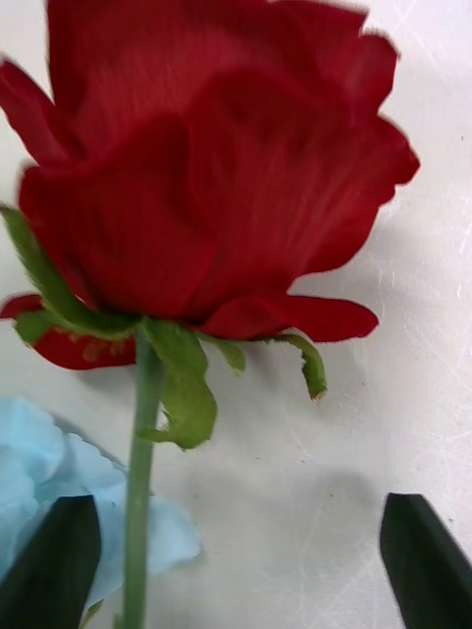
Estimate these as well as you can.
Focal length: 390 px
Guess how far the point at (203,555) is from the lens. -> 11.8 cm.
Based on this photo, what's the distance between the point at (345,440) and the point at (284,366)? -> 2.8 cm.
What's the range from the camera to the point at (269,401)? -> 11.6 cm.
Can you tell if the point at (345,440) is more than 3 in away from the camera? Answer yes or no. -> Yes.
